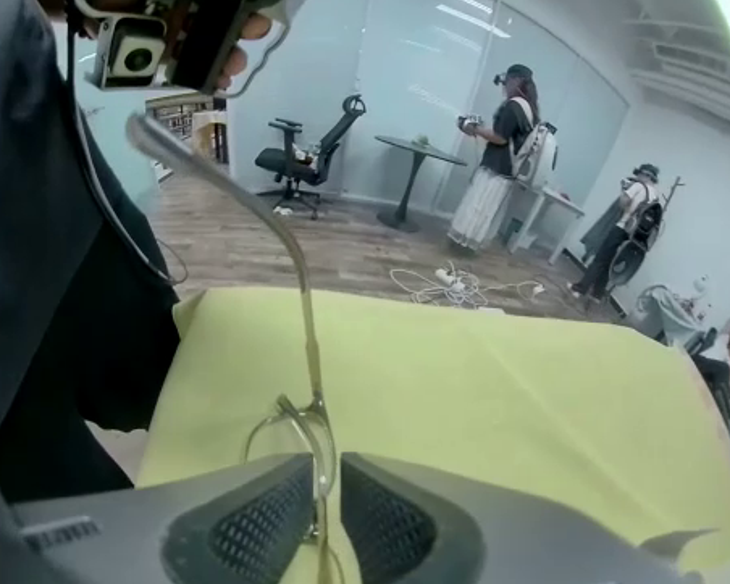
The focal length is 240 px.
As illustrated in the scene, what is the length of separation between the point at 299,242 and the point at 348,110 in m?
1.111

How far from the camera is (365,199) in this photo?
248.5 cm

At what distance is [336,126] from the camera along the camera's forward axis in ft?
5.726

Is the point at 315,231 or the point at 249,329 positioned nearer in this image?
the point at 249,329

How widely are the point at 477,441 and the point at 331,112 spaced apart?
8.200 ft

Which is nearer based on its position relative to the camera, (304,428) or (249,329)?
(304,428)

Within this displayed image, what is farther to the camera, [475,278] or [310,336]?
[475,278]

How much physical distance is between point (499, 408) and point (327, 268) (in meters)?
1.432

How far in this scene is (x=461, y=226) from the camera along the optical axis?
214.7cm

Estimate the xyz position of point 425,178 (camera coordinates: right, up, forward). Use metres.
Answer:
(0.629, 1.156, 2.437)

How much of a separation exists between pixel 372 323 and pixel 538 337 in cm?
21.0

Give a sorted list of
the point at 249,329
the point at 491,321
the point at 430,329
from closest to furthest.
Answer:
the point at 249,329 → the point at 430,329 → the point at 491,321

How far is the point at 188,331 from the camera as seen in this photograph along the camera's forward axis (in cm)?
15.9

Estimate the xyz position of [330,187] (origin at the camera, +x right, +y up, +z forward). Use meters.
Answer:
(-0.321, 1.047, 2.372)

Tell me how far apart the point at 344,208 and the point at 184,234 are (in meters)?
1.403

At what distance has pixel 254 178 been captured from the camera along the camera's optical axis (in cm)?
216.5

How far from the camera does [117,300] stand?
135 millimetres

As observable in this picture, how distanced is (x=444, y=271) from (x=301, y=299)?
1771 mm

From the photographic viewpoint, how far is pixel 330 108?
6.329ft

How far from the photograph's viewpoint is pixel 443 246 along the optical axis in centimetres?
219.0

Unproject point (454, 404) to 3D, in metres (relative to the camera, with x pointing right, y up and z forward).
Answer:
(0.069, -0.081, 0.168)

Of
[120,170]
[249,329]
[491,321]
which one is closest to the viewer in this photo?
[249,329]

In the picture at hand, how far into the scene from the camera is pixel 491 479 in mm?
128
